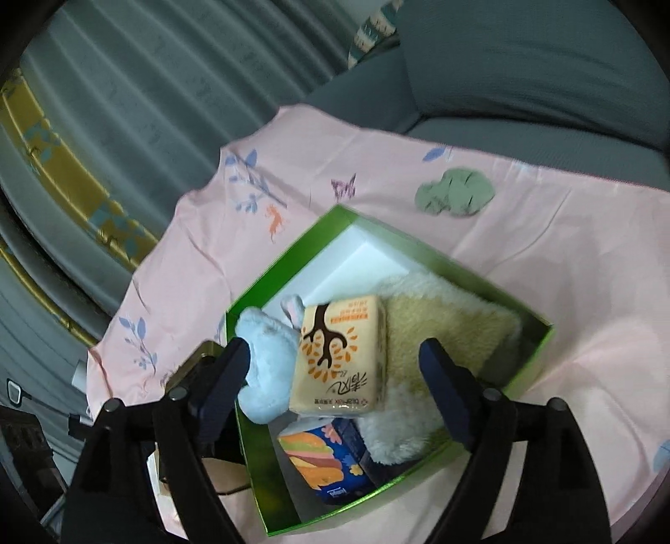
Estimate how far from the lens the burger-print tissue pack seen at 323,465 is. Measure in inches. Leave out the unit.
5.2
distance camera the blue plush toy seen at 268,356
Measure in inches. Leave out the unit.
6.8
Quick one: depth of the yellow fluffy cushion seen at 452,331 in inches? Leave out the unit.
5.0
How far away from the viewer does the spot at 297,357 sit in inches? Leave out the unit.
6.0
